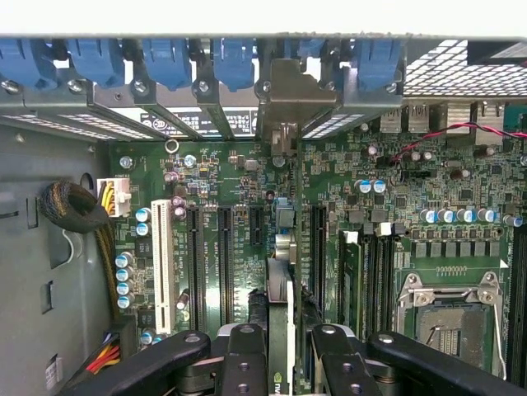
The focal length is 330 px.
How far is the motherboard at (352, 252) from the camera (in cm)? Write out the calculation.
Real span ≈ 26.9 cm
Opposite edges: (126, 272), (517, 239)
Span in pixels = √((517 - 126)² + (272 - 239)²) = 392 px
Distance = focal length × real span / span in pixels = 330 × 26.9 / 392 = 22.6 cm
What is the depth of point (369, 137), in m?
0.214
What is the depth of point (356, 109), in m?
0.111
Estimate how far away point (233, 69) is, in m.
0.093
